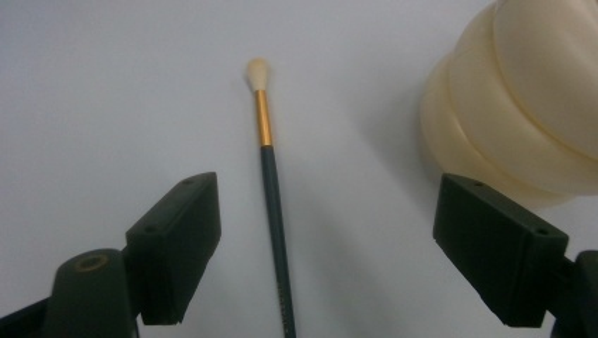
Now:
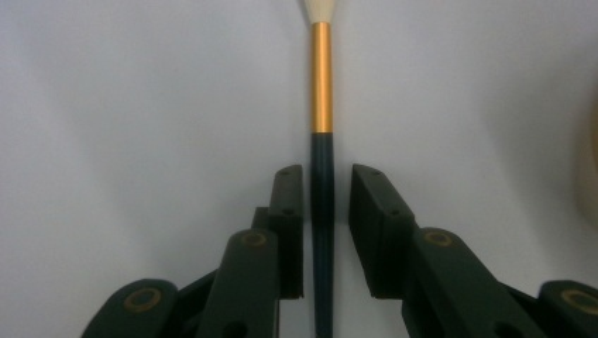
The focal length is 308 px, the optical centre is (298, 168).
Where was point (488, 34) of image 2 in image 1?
[354, 92]
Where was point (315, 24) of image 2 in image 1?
[256, 91]
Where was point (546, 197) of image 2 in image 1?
[409, 176]
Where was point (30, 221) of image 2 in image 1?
[55, 226]
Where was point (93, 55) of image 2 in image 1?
[120, 114]
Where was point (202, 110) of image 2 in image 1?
[190, 141]
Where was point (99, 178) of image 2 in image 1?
[114, 189]
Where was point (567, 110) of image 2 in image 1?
[406, 126]
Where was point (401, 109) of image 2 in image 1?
[312, 132]
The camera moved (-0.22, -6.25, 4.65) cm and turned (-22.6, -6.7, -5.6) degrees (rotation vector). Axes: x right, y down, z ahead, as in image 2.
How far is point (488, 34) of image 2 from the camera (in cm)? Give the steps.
In image 1: (354, 92)
Lens distortion: small
Without the rotation = (354, 92) rotated by (22.6, 6.7, 5.6) degrees = (424, -55)
Parallax in y = -55 - 34 = -89 px
Pixels from centre = -55 - 168 = -223 px
Depth = (focal length * move down - pixels from centre * move ahead) / parallax = (308 * (-6.25) - (-223) * 4.65) / (-89) = (-1925 - (-1036.95)) / (-89) = -888.05 / (-89) = 10.0 cm
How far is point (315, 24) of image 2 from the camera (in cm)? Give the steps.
In image 1: (256, 91)
Lens distortion: small
Without the rotation = (256, 91) rotated by (22.6, 6.7, 5.6) degrees = (304, -62)
Parallax in y = -62 - 24 = -86 px
Pixels from centre = -62 - 168 = -230 px
Depth = (focal length * move down - pixels from centre * move ahead) / parallax = (308 * (-6.25) - (-230) * 4.65) / (-86) = (-1925 - (-1069.5)) / (-86) = -855.5 / (-86) = 9.9 cm
